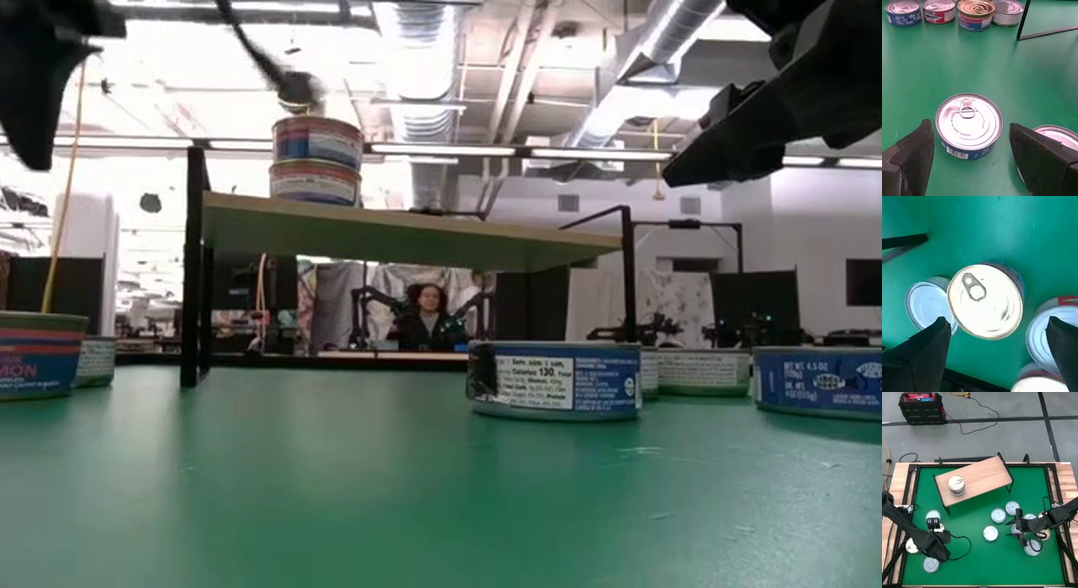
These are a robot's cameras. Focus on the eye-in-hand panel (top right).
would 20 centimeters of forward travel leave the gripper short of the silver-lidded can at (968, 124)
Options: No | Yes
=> No
